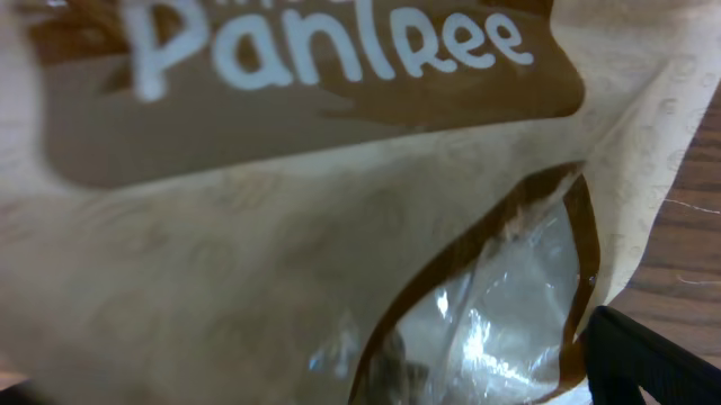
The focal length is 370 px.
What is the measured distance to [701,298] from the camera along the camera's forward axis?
0.106 meters

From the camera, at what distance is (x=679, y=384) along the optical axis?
0.055 metres
